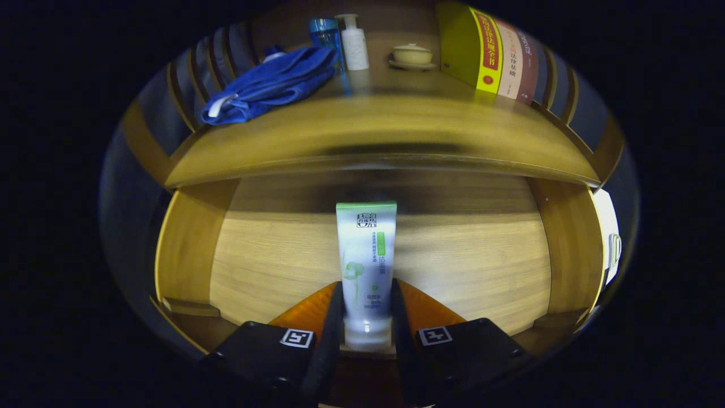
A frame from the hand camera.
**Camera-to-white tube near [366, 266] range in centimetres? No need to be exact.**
12 centimeters

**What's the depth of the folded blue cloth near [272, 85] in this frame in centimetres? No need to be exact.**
15 centimeters

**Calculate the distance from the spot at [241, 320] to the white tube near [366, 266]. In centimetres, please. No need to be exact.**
22 centimeters

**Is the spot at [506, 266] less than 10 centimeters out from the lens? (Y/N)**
N

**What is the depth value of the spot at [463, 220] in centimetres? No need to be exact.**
22 centimeters

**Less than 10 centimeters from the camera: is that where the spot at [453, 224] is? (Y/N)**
N

